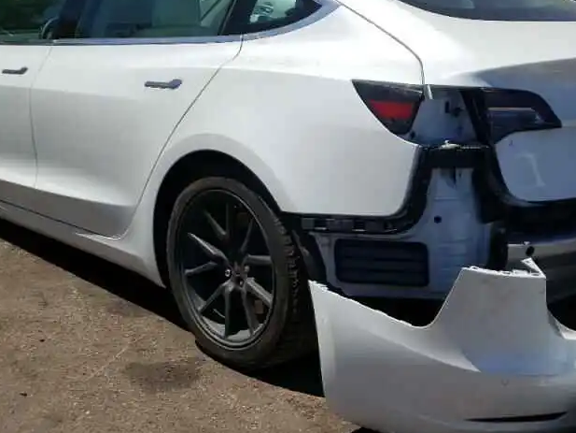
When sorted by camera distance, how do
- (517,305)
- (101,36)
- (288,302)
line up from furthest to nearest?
(101,36)
(288,302)
(517,305)

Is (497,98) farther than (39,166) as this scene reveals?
No

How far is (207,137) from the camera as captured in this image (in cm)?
326

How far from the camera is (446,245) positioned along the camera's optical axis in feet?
8.92

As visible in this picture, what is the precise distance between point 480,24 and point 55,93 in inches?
73.4

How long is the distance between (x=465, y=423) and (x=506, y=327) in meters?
0.31

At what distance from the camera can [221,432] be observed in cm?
308

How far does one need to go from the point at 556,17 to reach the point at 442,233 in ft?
3.67

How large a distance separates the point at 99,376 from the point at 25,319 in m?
0.67

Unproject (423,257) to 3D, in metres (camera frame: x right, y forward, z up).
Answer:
(0.40, 2.75, -0.12)

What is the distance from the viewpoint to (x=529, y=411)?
257 cm

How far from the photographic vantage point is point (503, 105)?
2693mm

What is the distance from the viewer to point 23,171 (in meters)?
4.34

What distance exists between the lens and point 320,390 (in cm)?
336

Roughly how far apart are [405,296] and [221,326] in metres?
0.88

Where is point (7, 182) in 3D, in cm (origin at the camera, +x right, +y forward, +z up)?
(-125, 445, 15)

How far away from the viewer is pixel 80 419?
3.19m

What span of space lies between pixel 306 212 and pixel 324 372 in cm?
49

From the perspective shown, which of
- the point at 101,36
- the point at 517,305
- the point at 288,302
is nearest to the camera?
the point at 517,305

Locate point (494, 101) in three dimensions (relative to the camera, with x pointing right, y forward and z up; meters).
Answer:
(0.59, 2.68, 0.33)

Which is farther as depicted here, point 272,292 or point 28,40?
point 28,40

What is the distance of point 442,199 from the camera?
2690 mm
